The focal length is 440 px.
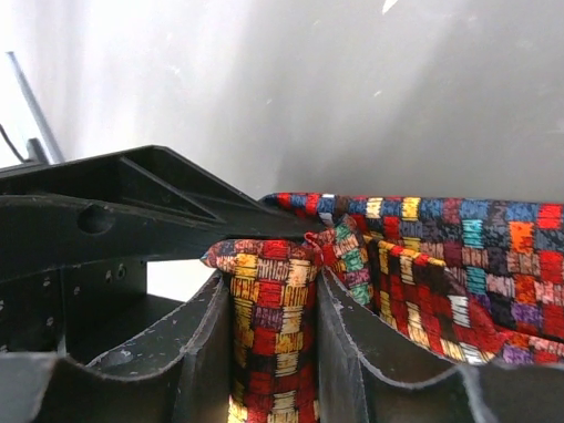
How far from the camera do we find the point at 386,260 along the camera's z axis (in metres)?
0.139

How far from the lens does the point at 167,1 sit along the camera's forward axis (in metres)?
0.237

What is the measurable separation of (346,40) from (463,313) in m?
0.097

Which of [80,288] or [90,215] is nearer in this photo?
[90,215]

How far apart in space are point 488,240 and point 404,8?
0.241 ft

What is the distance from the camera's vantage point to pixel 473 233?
11.8cm

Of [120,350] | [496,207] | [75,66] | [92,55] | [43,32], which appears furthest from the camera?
[43,32]

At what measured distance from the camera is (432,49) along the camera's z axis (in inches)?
4.97

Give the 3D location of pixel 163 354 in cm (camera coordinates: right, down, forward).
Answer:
(-2.1, 2.5, 7.6)

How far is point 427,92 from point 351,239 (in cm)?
5.1

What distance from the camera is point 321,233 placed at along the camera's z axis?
143mm

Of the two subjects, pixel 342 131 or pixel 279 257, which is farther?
pixel 342 131

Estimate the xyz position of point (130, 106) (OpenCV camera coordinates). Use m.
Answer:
(-0.104, -0.072, 0.299)

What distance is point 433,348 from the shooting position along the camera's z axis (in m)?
0.129

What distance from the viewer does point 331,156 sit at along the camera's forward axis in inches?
6.45

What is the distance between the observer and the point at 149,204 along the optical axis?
0.163 m

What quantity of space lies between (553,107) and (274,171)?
0.112m

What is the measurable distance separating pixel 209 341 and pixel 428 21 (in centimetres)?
10.7

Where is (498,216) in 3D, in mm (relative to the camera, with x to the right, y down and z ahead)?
(57, 1, 113)

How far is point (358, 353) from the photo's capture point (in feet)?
0.252

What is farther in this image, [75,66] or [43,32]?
[43,32]

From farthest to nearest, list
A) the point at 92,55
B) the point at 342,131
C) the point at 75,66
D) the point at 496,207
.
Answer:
the point at 75,66 → the point at 92,55 → the point at 342,131 → the point at 496,207

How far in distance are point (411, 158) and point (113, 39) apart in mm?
251
